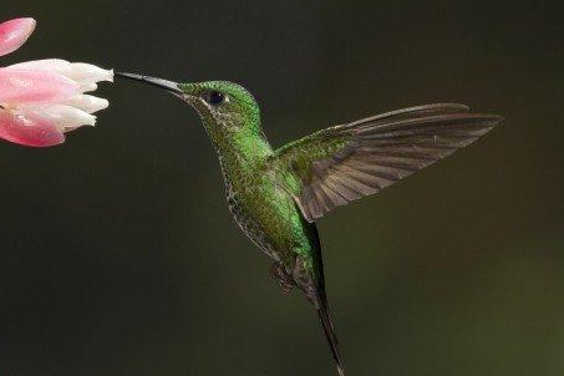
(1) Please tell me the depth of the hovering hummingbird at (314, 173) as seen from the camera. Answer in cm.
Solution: Approx. 62.3 centimeters
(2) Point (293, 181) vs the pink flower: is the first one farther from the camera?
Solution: Yes
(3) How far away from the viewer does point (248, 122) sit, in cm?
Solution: Approx. 58.3 centimeters
